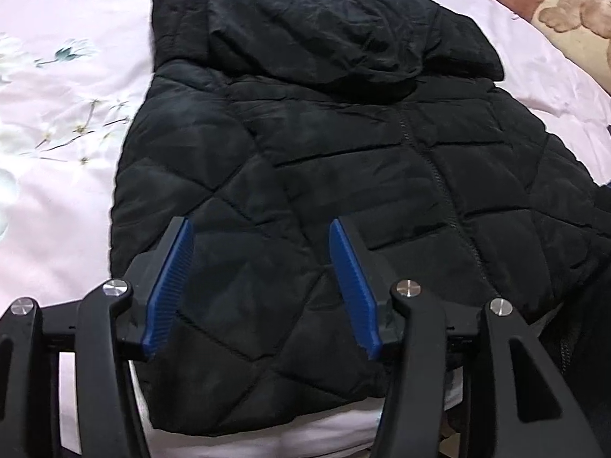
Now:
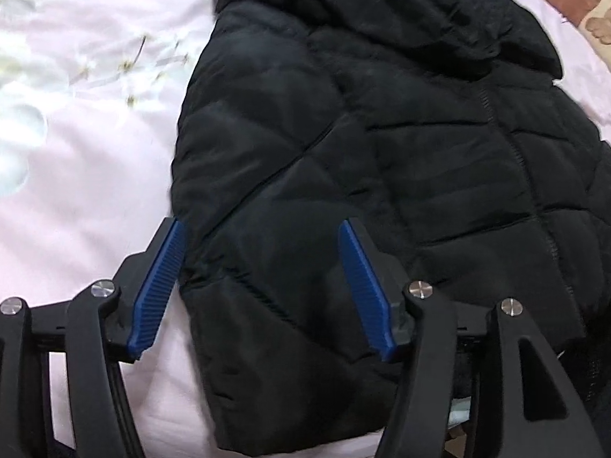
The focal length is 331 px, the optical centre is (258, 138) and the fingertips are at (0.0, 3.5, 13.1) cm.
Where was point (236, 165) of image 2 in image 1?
[156, 209]
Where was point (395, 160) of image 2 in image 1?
[302, 190]
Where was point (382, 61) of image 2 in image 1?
[296, 101]
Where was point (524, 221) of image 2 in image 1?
[439, 232]
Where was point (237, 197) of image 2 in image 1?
[154, 234]
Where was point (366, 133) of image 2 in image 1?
[274, 169]
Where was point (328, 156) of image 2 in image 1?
[235, 195]
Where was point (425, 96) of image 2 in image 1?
[335, 127]
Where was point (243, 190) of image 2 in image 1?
[159, 228]
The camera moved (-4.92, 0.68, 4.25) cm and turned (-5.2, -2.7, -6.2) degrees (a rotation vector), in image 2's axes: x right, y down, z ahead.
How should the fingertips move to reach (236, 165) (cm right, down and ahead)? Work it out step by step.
In image 1: (156, 209)
Lens distortion: too large to triangulate
Estimated depth ≈ 16.3 cm
Right of the camera = (x − centre x) × depth ÷ focal length = (236 − 258) × 16.3 ÷ 331 = -1.1 cm
Down from the camera = (y − centre y) × depth ÷ focal length = (165 − 138) × 16.3 ÷ 331 = 1.3 cm
From the fingertips = (right, down, depth) − fingertips = (-1.1, 1.3, 16.3) − (0.0, 3.5, 13.1) = (-1.1, -2.2, 3.2) cm
Would closing now pinch that exact spot? no
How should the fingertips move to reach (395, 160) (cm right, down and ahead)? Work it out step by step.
In image 1: (302, 190)
Lens distortion: too large to triangulate
Estimated depth ≈ 20.4 cm
Right of the camera ≈ 9.0 cm
Down from the camera ≈ 1.5 cm
From the fingertips = (right, down, depth) − fingertips = (9.0, 1.5, 20.4) − (0.0, 3.5, 13.1) = (9.0, -2.0, 7.3) cm
Would closing now pinch that exact spot? no
